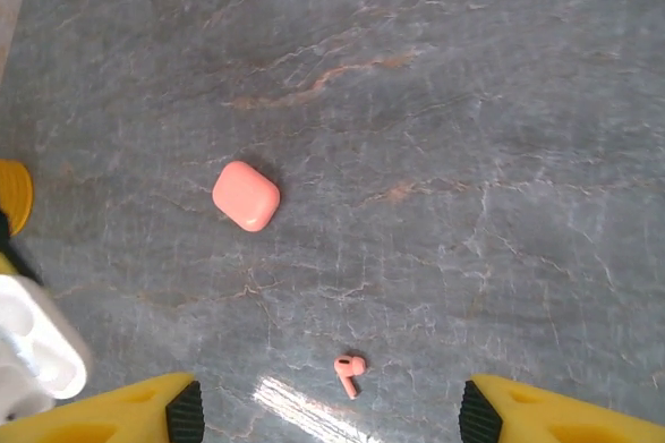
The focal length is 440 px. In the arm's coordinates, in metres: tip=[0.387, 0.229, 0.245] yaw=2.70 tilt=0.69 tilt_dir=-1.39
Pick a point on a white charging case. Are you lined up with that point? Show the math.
White charging case: at (26, 360)
Going straight down, the gripper lands at: (478, 307)
Error right in the picture ~ -0.151 m
Error up in the picture ~ -0.011 m
Picture right, in the arm's axes = (cos(yaw), sin(yaw)) = (cos(2.70), sin(2.70)) = (-0.904, 0.427)
Picture up, in the arm's axes = (-sin(yaw), cos(yaw)) = (-0.427, -0.904)
Move = error right * picture right + error up * picture up = -0.151 * (-0.904, 0.427) + (-0.011) * (-0.427, -0.904) = (0.141, -0.055) m
New position = tip + move = (0.387, 0.229) + (0.141, -0.055) = (0.528, 0.174) m
Length of the move = sqrt(0.141**2 + (-0.055)**2) = 0.151 m
Lined up (within 0.02 m)? 0.151 >= 0.02, so no
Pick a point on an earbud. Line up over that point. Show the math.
Earbud: at (349, 366)
Going straight down, the gripper lands at: (478, 307)
Error right in the picture ~ -0.090 m
Error up in the picture ~ -0.045 m
Picture right, in the arm's axes = (cos(yaw), sin(yaw)) = (cos(2.70), sin(2.70)) = (-0.904, 0.427)
Picture up, in the arm's axes = (-sin(yaw), cos(yaw)) = (-0.427, -0.904)
Move = error right * picture right + error up * picture up = -0.090 * (-0.904, 0.427) + (-0.045) * (-0.427, -0.904) = (0.101, 0.002) m
New position = tip + move = (0.387, 0.229) + (0.101, 0.002) = (0.488, 0.231) m
Length of the move = sqrt(0.101**2 + 0.002**2) = 0.101 m
Lined up before moving (within 0.02 m)? 0.101 >= 0.02, so no
